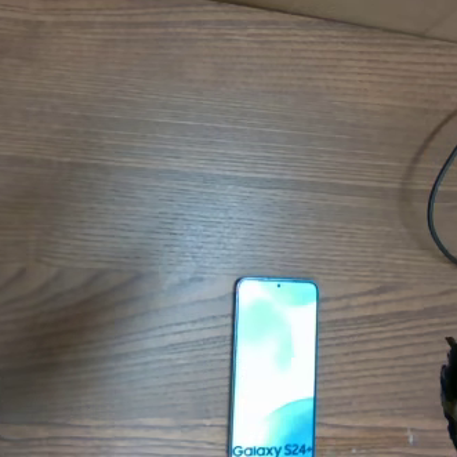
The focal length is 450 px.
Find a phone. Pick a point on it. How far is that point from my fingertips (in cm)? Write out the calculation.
Where the fingertips would meet: at (199, 368), depth ~ 9.5 cm
Phone: at (275, 309), depth ~ 39.1 cm
Ahead = object depth - fingertip depth = 39.1 - 9.5 = 29.6 cm
Right of the fingertips ~ 6.3 cm
Down from the fingertips ~ 5.4 cm
Distance = sqrt(ahead**2 + right**2 + down**2) = sqrt(29.6**2 + 6.3**2 + 5.4**2) = 30.7 cm
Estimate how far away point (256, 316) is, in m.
0.387
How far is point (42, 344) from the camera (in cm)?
35.9
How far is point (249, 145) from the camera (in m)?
0.411
